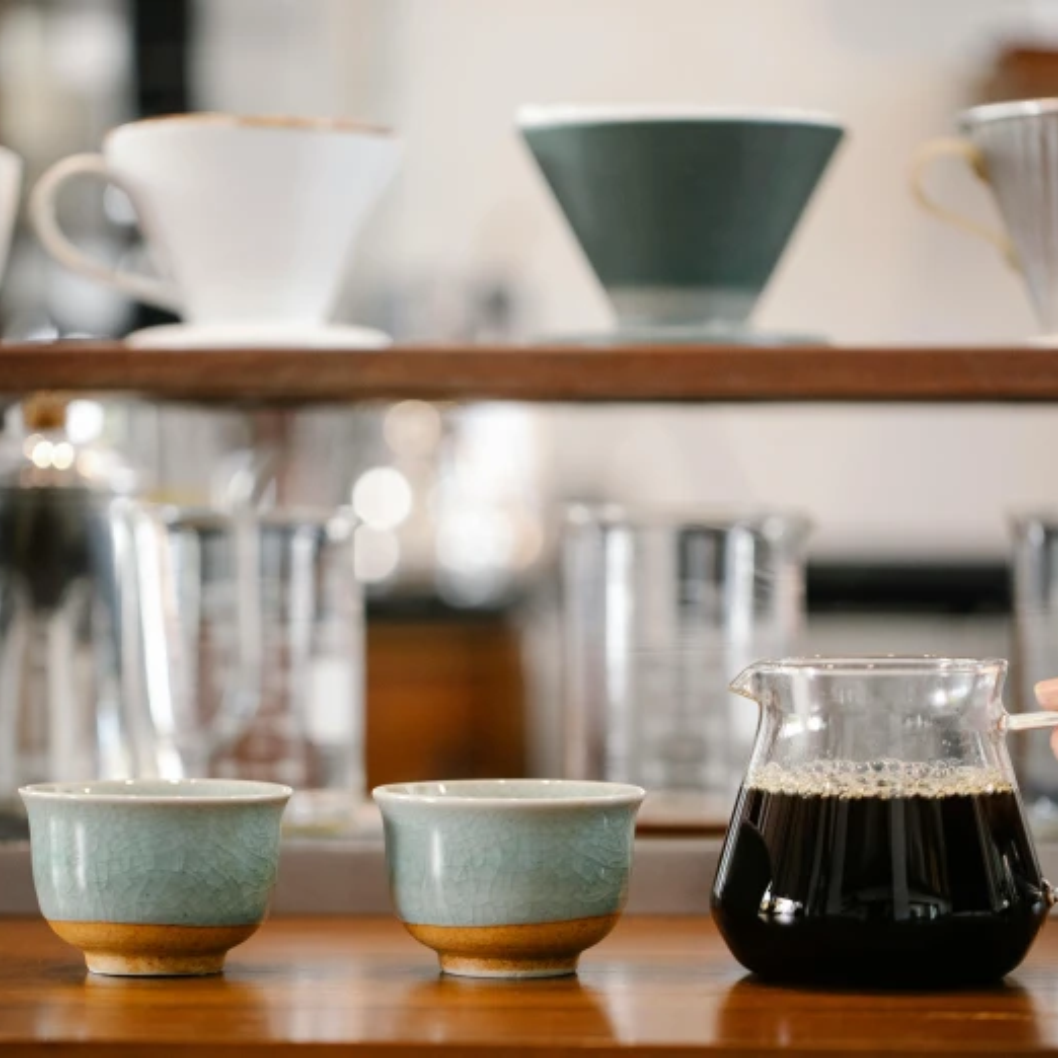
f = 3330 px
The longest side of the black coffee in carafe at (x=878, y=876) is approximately 95 millimetres.
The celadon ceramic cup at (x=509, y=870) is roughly 73 millimetres across.
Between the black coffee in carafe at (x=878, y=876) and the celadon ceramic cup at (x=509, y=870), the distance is 110 millimetres.
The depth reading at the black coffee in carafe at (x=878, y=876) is 973 millimetres.
